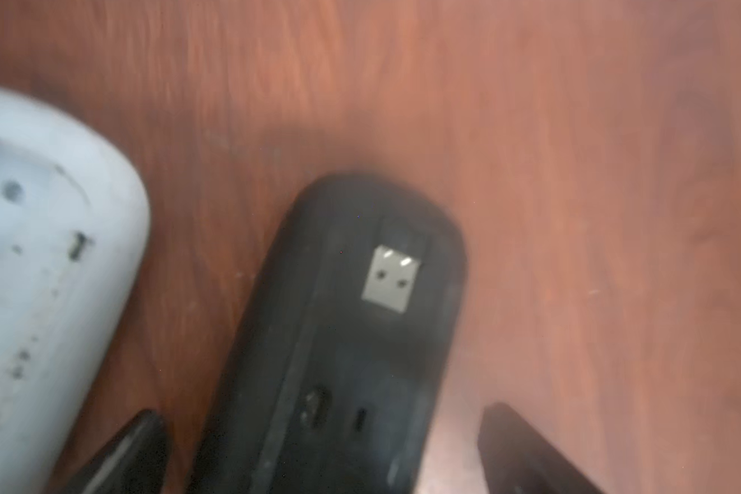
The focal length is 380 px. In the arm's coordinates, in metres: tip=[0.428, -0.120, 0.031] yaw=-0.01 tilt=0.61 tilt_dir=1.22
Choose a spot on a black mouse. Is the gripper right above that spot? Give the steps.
Black mouse: at (351, 335)
Where the gripper would land: (329, 415)
Offset right in the picture ≈ 0.003 m
Offset up in the picture ≈ 0.020 m
Picture right, in the arm's axes = (cos(yaw), sin(yaw)) = (cos(-0.01), sin(-0.01)) = (1.000, -0.010)
Picture up, in the arm's axes = (-sin(yaw), cos(yaw)) = (0.010, 1.000)
Move = offset right × picture right + offset up × picture up = 0.003 × (1.000, -0.010) + 0.020 × (0.010, 1.000) = (0.003, 0.020) m
Goal = tip + move = (0.428, -0.120) + (0.003, 0.020) = (0.431, -0.100) m
Distance to move = √(0.003² + 0.020²) = 0.02022 m
Lined up (within 0.02 m)? 0.02022 ≥ 0.02, so no
